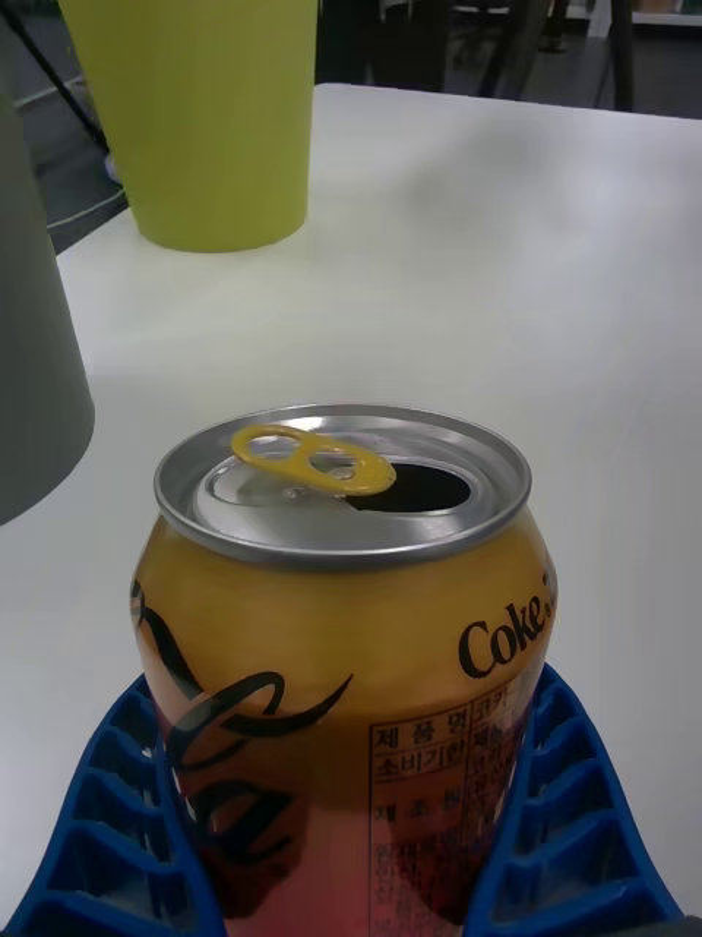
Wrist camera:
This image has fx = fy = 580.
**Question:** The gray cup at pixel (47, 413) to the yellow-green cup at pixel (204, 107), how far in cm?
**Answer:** The distance is about 26.7 cm.

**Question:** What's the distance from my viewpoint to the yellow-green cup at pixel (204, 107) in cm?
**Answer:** Roughly 40.7 cm.

